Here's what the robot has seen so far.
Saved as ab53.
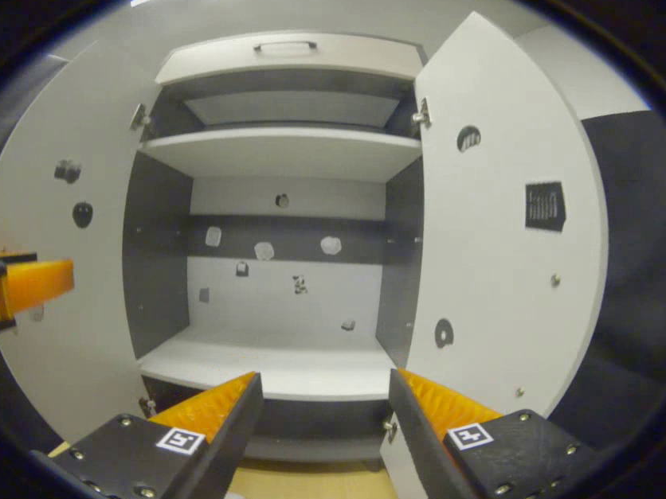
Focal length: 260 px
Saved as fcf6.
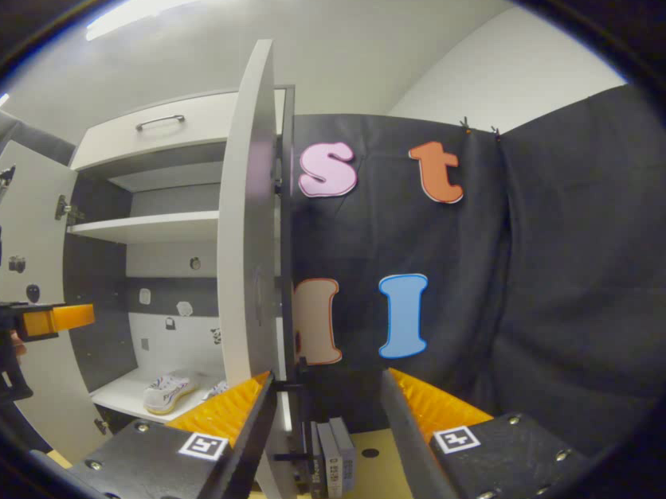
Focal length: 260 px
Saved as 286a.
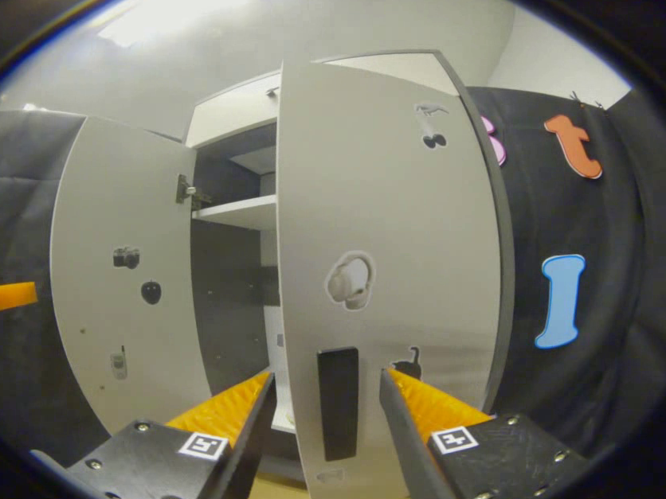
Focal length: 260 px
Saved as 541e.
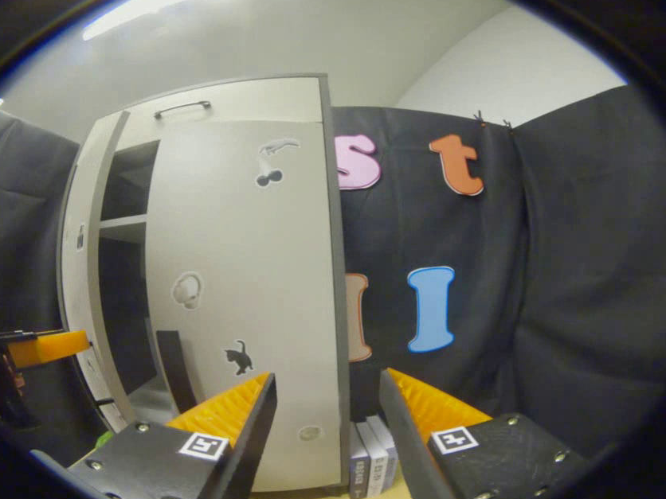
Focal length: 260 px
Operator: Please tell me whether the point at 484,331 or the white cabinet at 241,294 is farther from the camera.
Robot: The point at 484,331 is deeper.
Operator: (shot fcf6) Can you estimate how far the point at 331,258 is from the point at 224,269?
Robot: approx 0.607m
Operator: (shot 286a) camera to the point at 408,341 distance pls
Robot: That's 0.239m.
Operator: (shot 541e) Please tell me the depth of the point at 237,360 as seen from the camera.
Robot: That's 0.314m.
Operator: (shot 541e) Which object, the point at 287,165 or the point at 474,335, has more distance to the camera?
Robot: It would be the point at 474,335.
